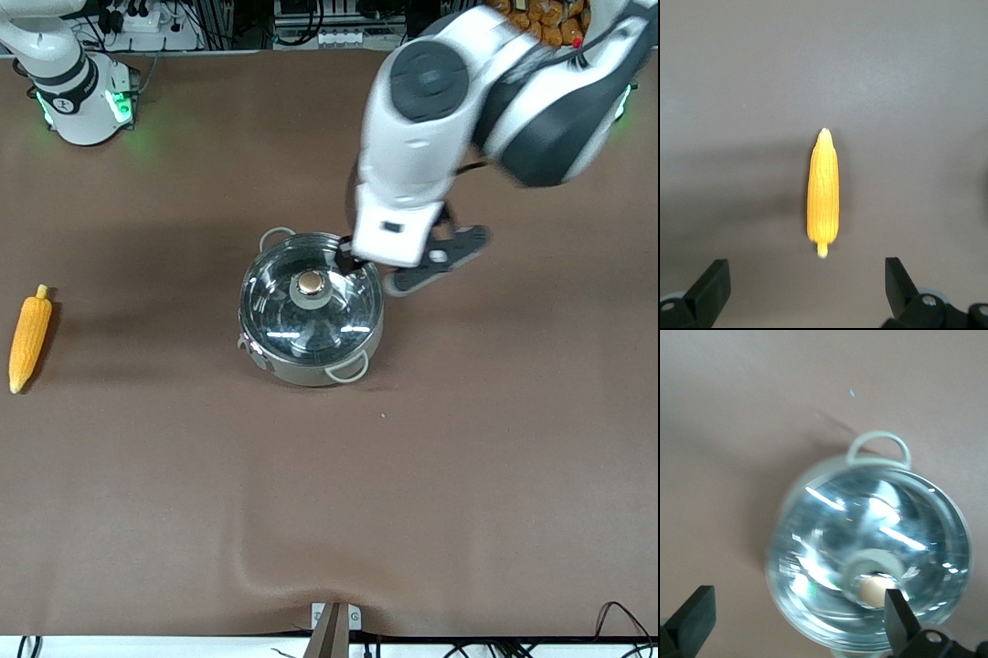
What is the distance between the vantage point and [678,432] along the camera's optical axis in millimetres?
435

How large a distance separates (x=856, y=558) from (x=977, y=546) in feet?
0.928

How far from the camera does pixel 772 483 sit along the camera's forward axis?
454 mm

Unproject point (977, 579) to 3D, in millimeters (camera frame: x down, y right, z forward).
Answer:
(147, 263, 497)

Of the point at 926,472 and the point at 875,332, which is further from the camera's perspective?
the point at 926,472

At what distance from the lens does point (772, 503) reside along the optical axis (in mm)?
461

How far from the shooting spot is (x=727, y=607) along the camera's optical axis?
19.67 inches

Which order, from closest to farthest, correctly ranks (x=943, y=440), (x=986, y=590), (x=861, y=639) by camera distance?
1. (x=861, y=639)
2. (x=943, y=440)
3. (x=986, y=590)

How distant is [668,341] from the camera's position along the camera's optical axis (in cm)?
40.7

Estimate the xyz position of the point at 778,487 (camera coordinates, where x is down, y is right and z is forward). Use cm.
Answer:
(-0.9, -7.2, 45.6)

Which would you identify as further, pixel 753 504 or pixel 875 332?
pixel 753 504

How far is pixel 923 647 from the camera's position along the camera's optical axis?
0.100m

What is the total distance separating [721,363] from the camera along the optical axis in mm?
415

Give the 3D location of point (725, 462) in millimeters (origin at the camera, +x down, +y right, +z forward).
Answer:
(-50, -153, 446)

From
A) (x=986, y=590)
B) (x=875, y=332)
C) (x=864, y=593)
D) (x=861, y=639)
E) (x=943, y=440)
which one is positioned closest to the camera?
(x=864, y=593)

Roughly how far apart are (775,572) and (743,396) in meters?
0.259

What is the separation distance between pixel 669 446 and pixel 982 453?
486mm

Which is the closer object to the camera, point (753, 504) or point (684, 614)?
point (684, 614)

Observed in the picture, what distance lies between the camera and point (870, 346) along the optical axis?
0.413 metres

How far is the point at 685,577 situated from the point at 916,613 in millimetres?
375

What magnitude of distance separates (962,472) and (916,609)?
0.729 ft

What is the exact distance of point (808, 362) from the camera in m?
0.416

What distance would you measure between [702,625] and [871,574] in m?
0.193
